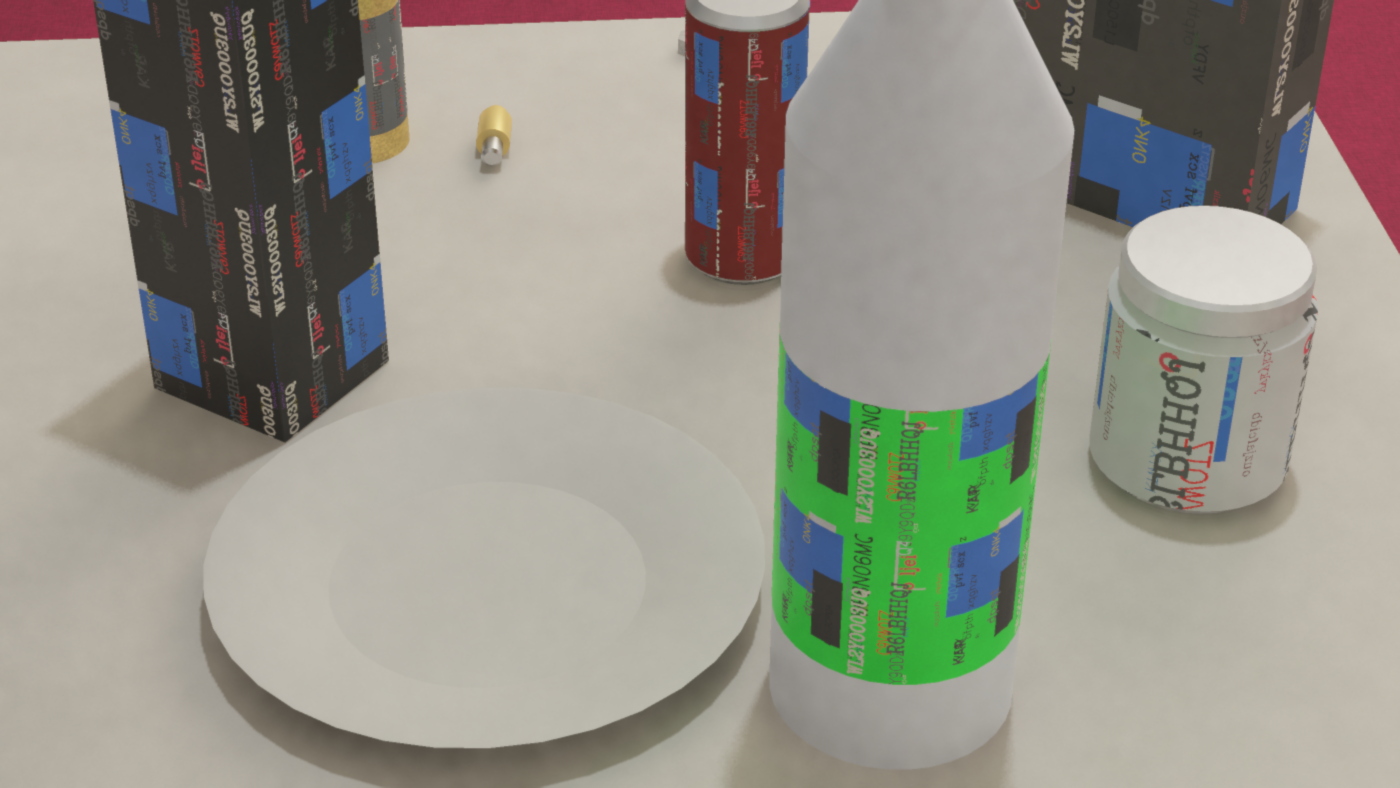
How much is the width of the jar near (1203, 359)?
A. 41 mm B. 78 mm
=> B. 78 mm
If I'm looking through this camera, how far away is the plug near (493, 134)?
A. 1172 mm B. 2058 mm
=> A. 1172 mm
length the jar near (1203, 359) please
A. 227 mm B. 64 mm C. 120 mm D. 34 mm
=> C. 120 mm
Estimate how far from the lens the can near (739, 131) is.
A. 1983 mm B. 1040 mm
=> B. 1040 mm
